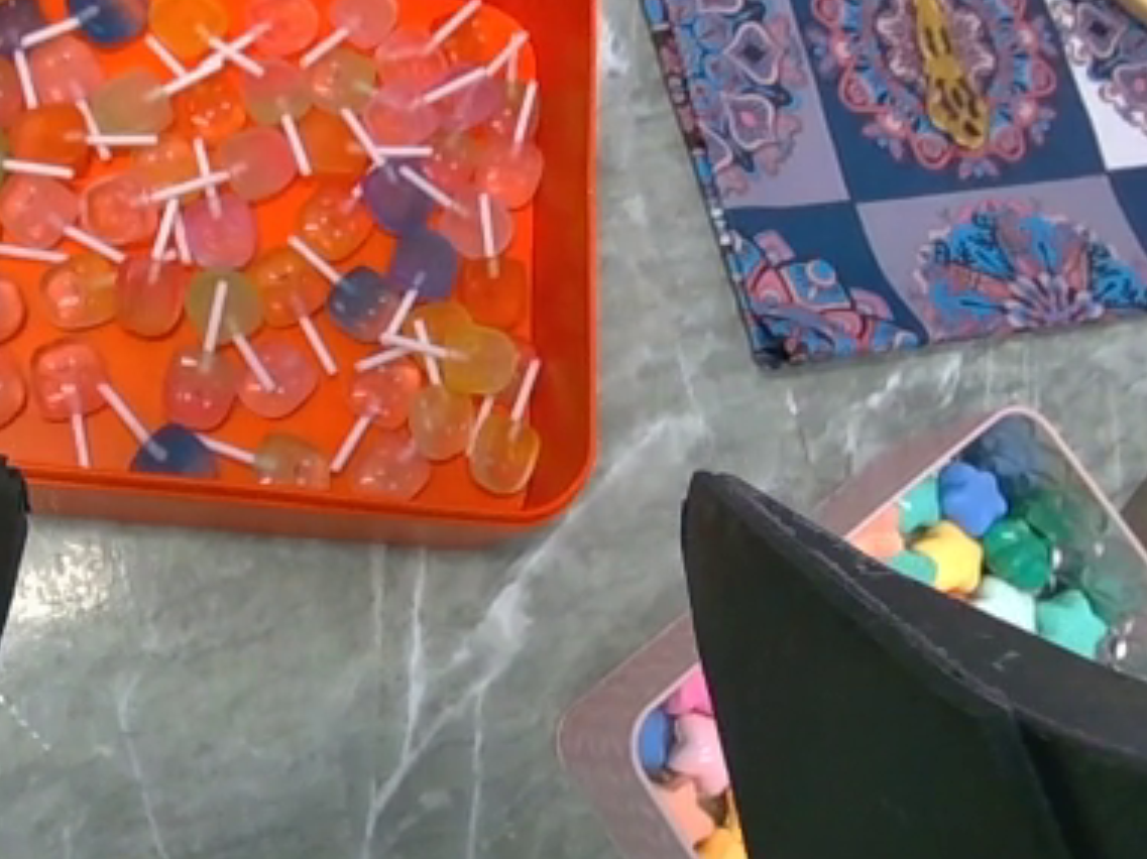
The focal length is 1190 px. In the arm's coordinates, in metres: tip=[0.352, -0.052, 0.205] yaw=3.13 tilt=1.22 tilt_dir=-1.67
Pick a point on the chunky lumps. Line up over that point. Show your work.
Chunky lumps: pixel (1009, 527)
Spot straight below the gripper: (217, 634)
Error right in the picture: about 0.247 m
Error up in the picture: about 0.039 m
Picture right, in the arm's axes = (cos(yaw), sin(yaw)) = (cos(3.13), sin(3.13)) = (-1.000, 0.012)
Picture up, in the arm's axes = (-sin(yaw), cos(yaw)) = (-0.012, -1.000)
Move = error right * picture right + error up * picture up = 0.247 * (-1.000, 0.012) + 0.039 * (-0.012, -1.000) = (-0.247, -0.036) m
Goal = tip + move = (0.352, -0.052) + (-0.247, -0.036) = (0.105, -0.088) m
Distance to move = sqrt((-0.247)^2 + (-0.036)^2) = 0.250 m
Lined up already (within 0.02 m)? 0.250 >= 0.02, so no
